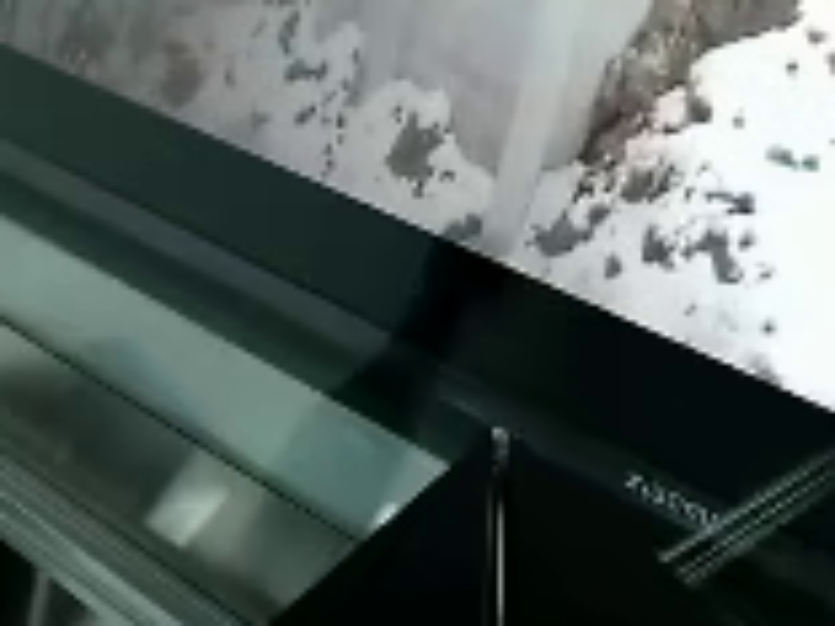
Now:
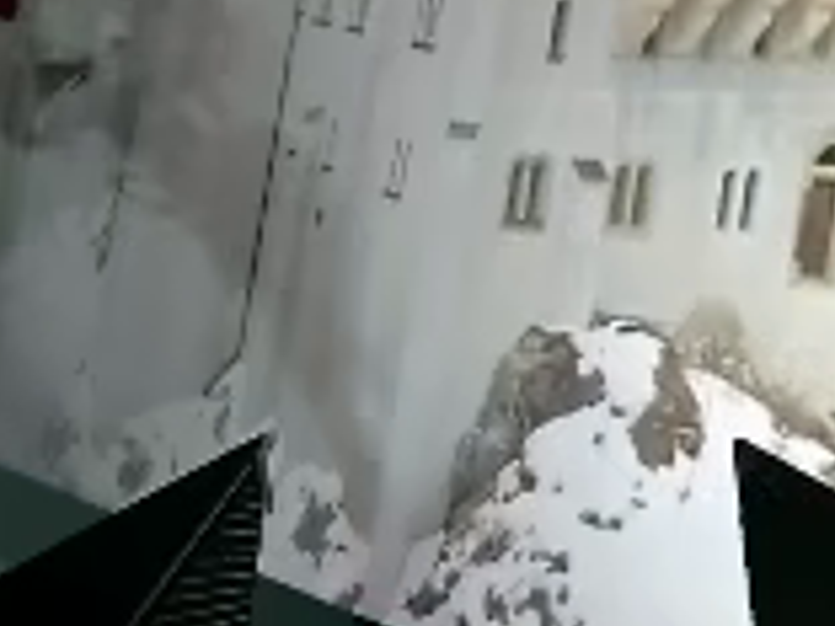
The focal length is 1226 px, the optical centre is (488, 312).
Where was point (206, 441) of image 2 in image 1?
[269, 51]
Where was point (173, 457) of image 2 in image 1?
[229, 68]
